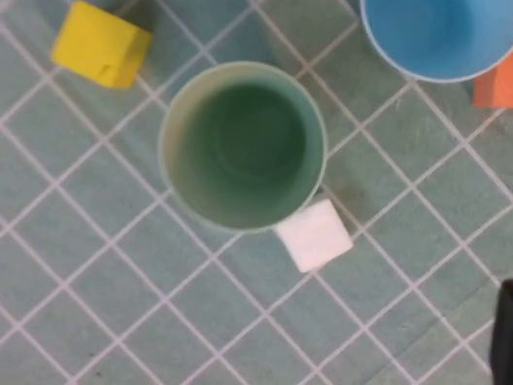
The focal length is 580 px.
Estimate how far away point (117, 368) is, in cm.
40.3
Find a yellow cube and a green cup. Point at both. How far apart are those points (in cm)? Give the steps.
Yellow cube: at (104, 49), depth ≈ 34.2 cm
Green cup: at (243, 136), depth ≈ 37.2 cm
Offset across the image ≈ 9.1 cm
Depth offset = 37.2 - 34.2 = 3.0 cm
Straight-line distance = √(offset across the image² + depth offset²) = √(9.1² + 3.0²) = 9.6 cm
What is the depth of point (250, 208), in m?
0.310
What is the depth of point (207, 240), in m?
0.390
